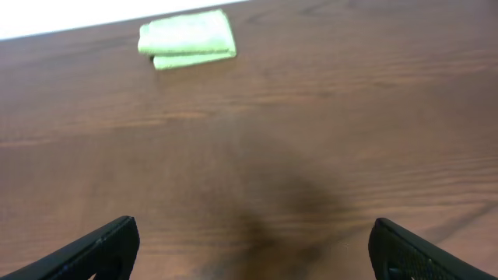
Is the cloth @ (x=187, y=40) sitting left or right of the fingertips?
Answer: left
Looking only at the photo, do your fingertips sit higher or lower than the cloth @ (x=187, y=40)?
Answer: lower
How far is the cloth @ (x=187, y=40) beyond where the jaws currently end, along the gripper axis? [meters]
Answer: 0.383
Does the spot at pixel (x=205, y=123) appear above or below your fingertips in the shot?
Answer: above
